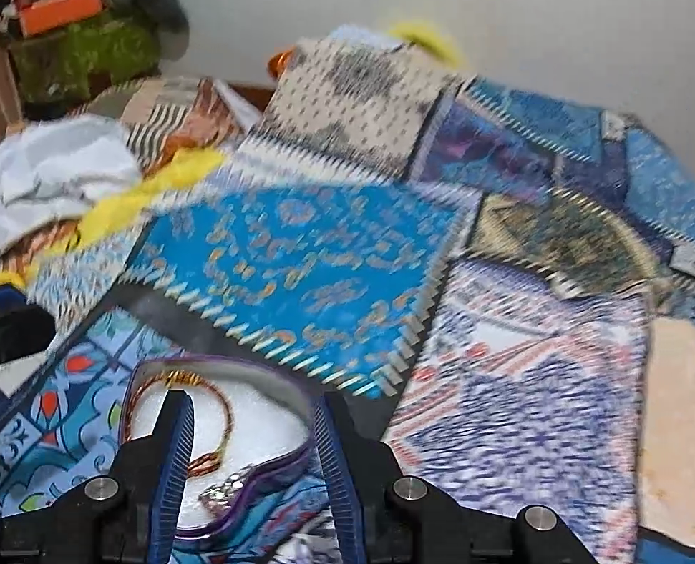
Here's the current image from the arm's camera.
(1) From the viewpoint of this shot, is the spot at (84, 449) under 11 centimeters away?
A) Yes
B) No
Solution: B)
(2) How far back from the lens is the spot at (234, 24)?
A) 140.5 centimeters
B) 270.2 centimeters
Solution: A)
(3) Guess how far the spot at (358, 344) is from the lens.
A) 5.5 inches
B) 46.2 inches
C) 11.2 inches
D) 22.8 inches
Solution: C)
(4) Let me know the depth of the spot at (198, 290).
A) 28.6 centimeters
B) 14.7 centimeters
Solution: A)
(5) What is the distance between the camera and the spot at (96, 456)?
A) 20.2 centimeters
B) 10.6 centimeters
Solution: A)
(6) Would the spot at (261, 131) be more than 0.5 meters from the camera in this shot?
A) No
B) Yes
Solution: B)
